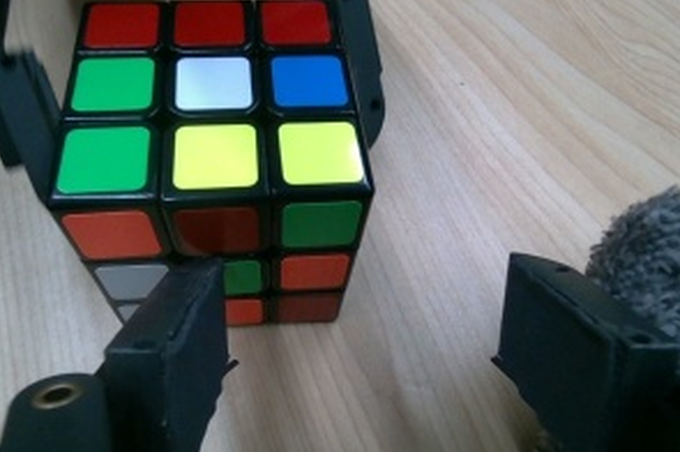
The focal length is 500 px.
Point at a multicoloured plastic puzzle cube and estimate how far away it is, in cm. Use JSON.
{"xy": [215, 167], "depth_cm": 7.9}
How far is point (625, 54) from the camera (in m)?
0.201
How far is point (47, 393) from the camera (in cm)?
6.2
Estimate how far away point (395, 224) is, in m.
0.153
